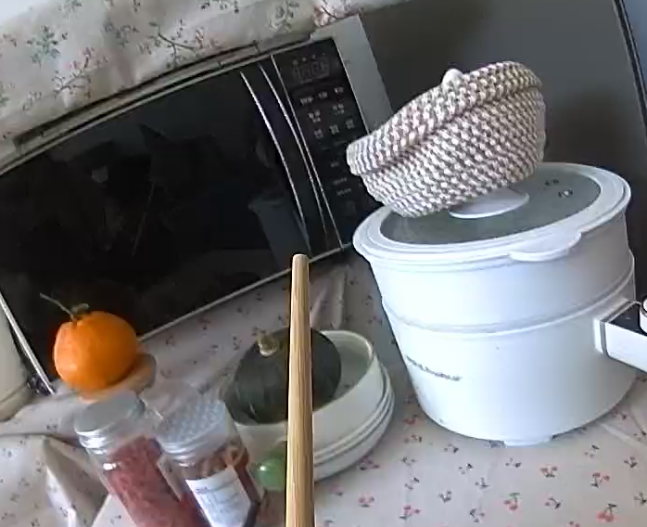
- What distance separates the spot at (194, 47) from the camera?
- About 55.5 cm
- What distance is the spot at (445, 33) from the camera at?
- About 72.7 cm
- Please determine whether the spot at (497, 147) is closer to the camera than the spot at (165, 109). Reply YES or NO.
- YES
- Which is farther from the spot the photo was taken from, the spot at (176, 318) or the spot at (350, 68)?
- The spot at (350, 68)
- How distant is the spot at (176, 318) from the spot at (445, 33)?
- About 51.1 cm
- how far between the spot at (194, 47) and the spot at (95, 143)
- About 14.0 cm
